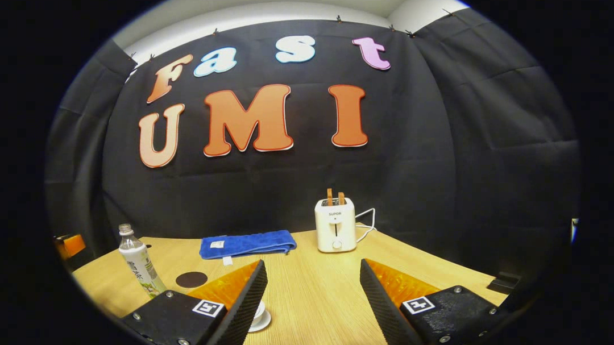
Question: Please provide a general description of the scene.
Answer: A wide-angle view shows a light-coloured table set against dark curtains, with large decorative letters hanging above it. Several everyday items rest on the table, including a bottle and a folded blue cloth. Two gripper fingers extend into view from the bottom of the image.

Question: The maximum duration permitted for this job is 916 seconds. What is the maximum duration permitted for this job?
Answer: 916 seconds.

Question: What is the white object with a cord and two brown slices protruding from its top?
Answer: A toaster.

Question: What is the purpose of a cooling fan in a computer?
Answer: A cooling fan moves air through the computer to carry heat away from its components.

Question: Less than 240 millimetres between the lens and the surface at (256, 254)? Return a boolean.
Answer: False

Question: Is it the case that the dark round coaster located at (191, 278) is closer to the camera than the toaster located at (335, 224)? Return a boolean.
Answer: True

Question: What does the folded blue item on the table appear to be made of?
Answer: It appears to be made of soft fabric.

